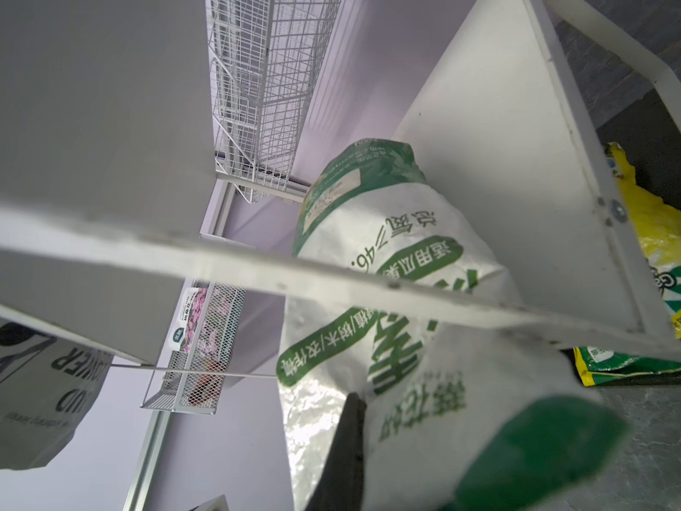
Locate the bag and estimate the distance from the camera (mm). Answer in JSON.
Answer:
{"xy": [409, 257], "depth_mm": 89}

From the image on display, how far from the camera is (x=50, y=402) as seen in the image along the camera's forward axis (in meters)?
0.199

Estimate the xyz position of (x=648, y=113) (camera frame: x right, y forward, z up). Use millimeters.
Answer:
(238, 198, 102)

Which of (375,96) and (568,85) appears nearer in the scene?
(568,85)

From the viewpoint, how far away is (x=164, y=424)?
56.1 cm

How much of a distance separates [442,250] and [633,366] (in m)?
0.183

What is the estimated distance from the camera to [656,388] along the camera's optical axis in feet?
0.569

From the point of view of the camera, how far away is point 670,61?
19.3 cm

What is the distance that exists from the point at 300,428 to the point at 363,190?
3.21 inches

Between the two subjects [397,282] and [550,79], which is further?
[550,79]

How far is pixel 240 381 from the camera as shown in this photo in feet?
2.020

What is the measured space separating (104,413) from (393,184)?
69.3cm

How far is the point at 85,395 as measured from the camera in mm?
227

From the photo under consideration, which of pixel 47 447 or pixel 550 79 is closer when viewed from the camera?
pixel 550 79

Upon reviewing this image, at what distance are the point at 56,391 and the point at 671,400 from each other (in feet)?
1.285

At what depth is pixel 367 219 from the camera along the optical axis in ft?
0.342

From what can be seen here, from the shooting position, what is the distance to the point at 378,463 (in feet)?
0.209

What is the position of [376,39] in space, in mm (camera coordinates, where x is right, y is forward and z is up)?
(50, 383, 276)
